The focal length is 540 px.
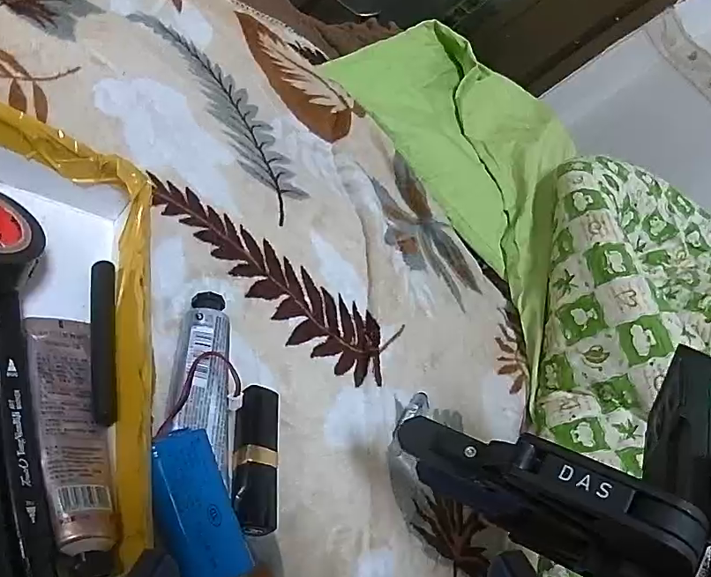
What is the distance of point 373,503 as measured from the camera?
0.296 m

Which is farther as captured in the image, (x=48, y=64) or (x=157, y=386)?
(x=48, y=64)

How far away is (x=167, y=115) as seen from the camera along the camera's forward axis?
0.351 m

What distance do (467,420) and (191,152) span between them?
290 millimetres

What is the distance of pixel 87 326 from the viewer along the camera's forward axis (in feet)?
0.728

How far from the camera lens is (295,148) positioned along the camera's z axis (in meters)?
0.449

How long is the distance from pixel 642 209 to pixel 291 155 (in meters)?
0.405

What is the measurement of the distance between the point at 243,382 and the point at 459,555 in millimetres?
185

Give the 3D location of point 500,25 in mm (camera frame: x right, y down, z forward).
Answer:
(322, -612, 1101)

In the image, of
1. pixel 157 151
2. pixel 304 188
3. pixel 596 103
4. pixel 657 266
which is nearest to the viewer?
pixel 157 151

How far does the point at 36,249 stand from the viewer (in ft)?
0.649

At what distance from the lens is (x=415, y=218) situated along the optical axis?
1.701ft

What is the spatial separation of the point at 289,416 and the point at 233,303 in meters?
0.071

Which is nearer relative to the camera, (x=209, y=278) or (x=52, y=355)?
(x=52, y=355)

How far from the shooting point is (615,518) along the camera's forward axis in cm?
16.4

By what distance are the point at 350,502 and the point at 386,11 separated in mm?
1082

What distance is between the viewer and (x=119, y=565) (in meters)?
0.163

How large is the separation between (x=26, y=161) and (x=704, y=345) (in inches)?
20.32

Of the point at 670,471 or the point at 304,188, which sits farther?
the point at 304,188

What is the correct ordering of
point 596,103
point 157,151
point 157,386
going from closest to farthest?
point 157,386 → point 157,151 → point 596,103

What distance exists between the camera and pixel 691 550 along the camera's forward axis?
148 millimetres

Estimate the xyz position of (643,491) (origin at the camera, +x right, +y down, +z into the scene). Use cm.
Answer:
(10.5, 6.7, 16.5)

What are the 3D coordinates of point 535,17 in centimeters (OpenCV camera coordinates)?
(39.8, -63.4, 107.8)
